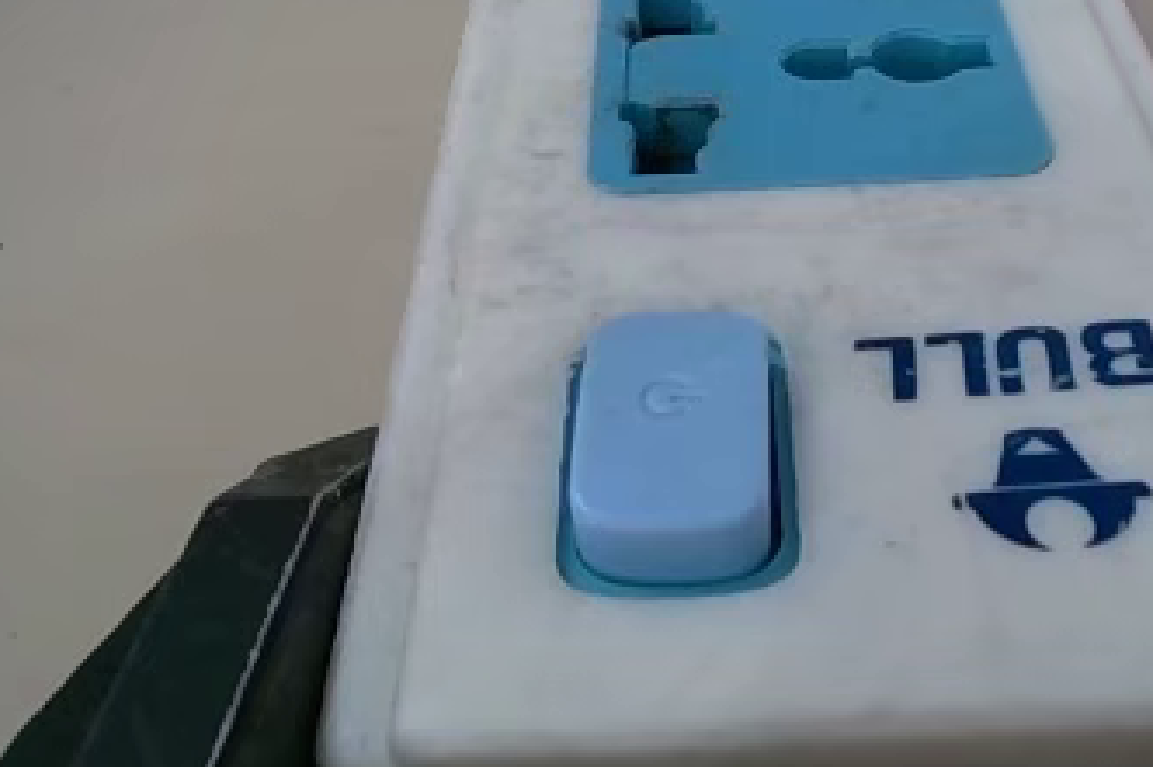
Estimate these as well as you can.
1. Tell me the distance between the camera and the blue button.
7.2 cm from the camera.
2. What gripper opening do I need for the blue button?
About 1.2 cm across.
